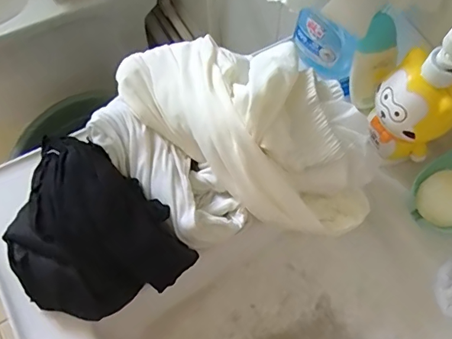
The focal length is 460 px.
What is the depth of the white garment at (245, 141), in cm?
43.5
